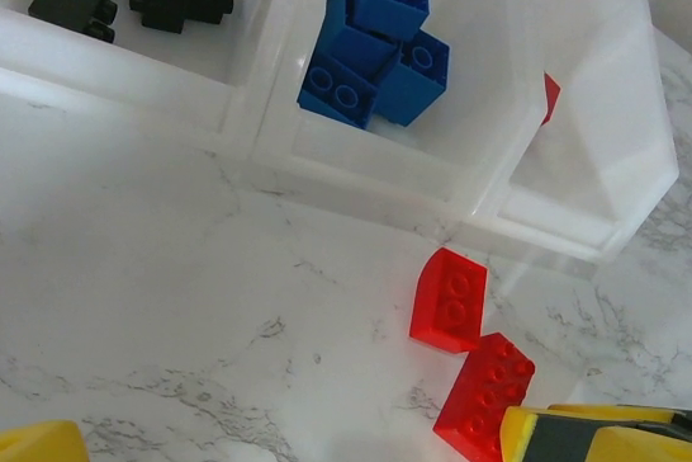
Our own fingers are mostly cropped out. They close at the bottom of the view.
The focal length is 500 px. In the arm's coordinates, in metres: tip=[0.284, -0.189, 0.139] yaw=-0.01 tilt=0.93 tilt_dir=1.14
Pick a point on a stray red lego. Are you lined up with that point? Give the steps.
Stray red lego: at (449, 303)
Going straight down, the gripper lands at: (187, 448)
Offset right in the image: about 0.122 m
Offset up in the image: about 0.073 m
Image right, in the arm's axes = (cos(yaw), sin(yaw)) = (cos(-0.01), sin(-0.01)) = (1.000, -0.010)
Image up, in the arm's axes = (-sin(yaw), cos(yaw)) = (0.010, 1.000)
Move = offset right * image right + offset up * image up = 0.122 * (1.000, -0.010) + 0.073 * (0.010, 1.000) = (0.123, 0.072) m
Goal = tip + move = (0.284, -0.189) + (0.123, 0.072) = (0.407, -0.117) m
Distance to move = sqrt(0.123^2 + 0.072^2) = 0.143 m
Lined up (within 0.02 m)? 0.143 >= 0.02, so no
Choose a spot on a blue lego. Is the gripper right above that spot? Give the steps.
Blue lego: at (415, 81)
Going straight down, the gripper lands at: (187, 448)
Offset right in the image: about 0.091 m
Offset up in the image: about 0.187 m
Image right, in the arm's axes = (cos(yaw), sin(yaw)) = (cos(-0.01), sin(-0.01)) = (1.000, -0.010)
Image up, in the arm's axes = (-sin(yaw), cos(yaw)) = (0.010, 1.000)
Move = offset right * image right + offset up * image up = 0.091 * (1.000, -0.010) + 0.187 * (0.010, 1.000) = (0.093, 0.186) m
Goal = tip + move = (0.284, -0.189) + (0.093, 0.186) = (0.377, -0.003) m
Distance to move = sqrt(0.093^2 + 0.186^2) = 0.208 m
Lined up (within 0.02 m)? 0.208 >= 0.02, so no
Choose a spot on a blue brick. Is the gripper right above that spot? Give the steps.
Blue brick: at (396, 14)
Going straight down, the gripper lands at: (187, 448)
Offset right in the image: about 0.065 m
Offset up in the image: about 0.200 m
Image right, in the arm's axes = (cos(yaw), sin(yaw)) = (cos(-0.01), sin(-0.01)) = (1.000, -0.010)
Image up, in the arm's axes = (-sin(yaw), cos(yaw)) = (0.010, 1.000)
Move = offset right * image right + offset up * image up = 0.065 * (1.000, -0.010) + 0.200 * (0.010, 1.000) = (0.067, 0.199) m
Goal = tip + move = (0.284, -0.189) + (0.067, 0.199) = (0.351, 0.010) m
Distance to move = sqrt(0.067^2 + 0.199^2) = 0.210 m
Lined up (within 0.02 m)? 0.210 >= 0.02, so no
